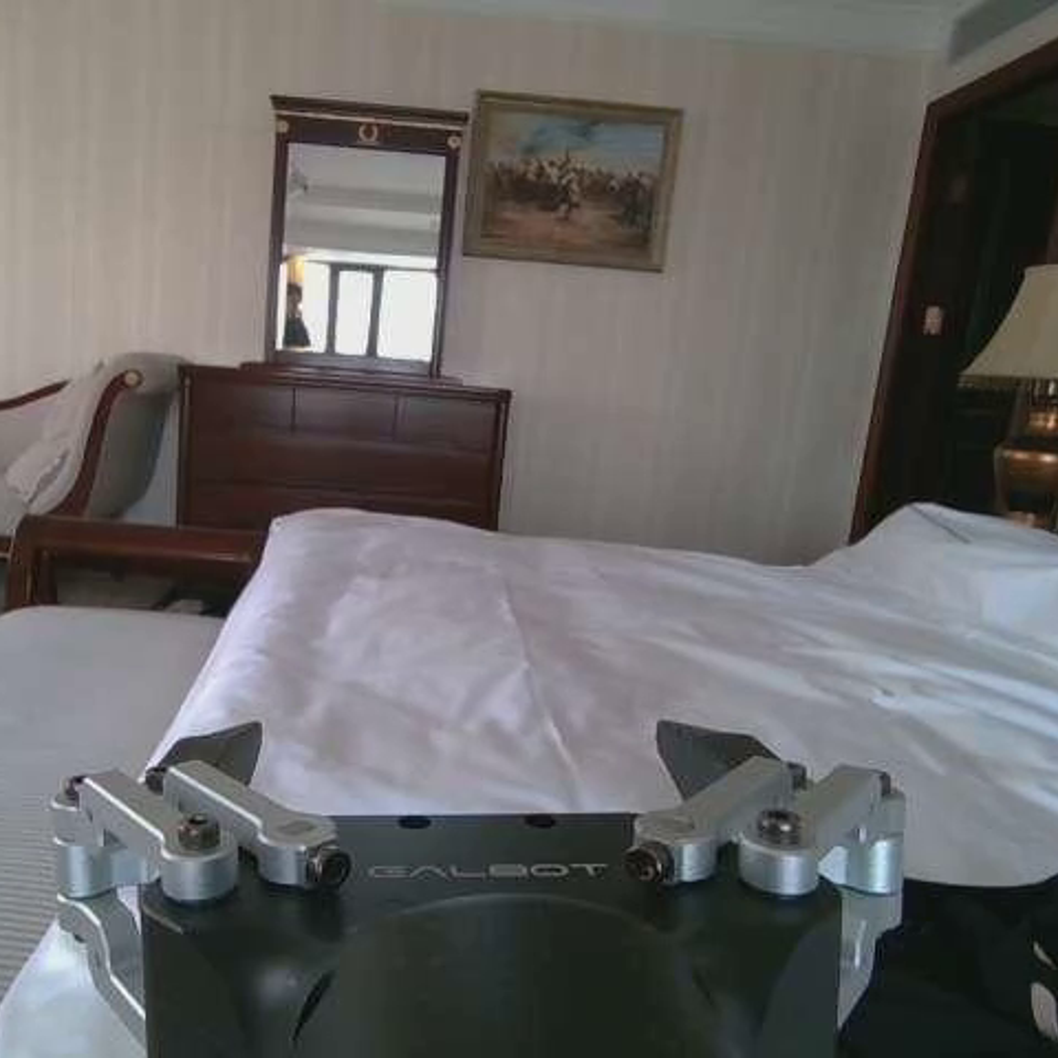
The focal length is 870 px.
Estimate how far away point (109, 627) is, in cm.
141.9
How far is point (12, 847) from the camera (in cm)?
78.8
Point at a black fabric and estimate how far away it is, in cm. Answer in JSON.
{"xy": [962, 964], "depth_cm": 46.2}
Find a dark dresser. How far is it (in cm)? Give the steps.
Location: (274, 439)
Edge pixels: (181, 444), (503, 456)
Span in pixels = sqrt((503 - 181)**2 + (456 - 444)**2) = 322 px
Real span ~ 112.0 cm
Distance = focal length * real span / span in pixels = 870 * 112.0 / 322 = 302.6 cm
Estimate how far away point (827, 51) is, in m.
3.27
